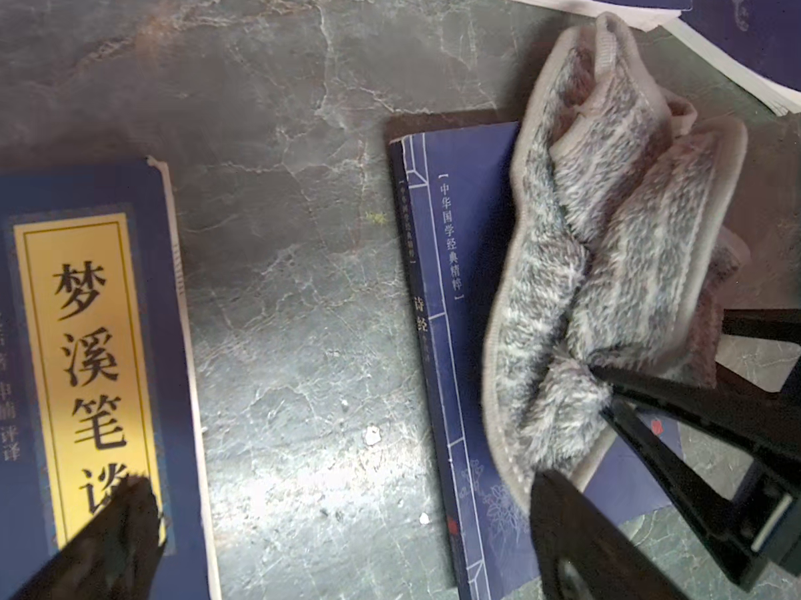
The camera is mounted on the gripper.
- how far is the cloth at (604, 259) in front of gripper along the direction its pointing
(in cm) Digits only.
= 11.0
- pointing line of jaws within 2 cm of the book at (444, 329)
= no
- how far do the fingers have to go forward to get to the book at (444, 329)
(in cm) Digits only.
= 8.7
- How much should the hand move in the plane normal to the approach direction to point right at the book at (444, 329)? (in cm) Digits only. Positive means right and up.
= 4.1, -2.5
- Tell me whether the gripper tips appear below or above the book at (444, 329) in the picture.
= below
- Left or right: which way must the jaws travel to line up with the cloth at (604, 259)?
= right
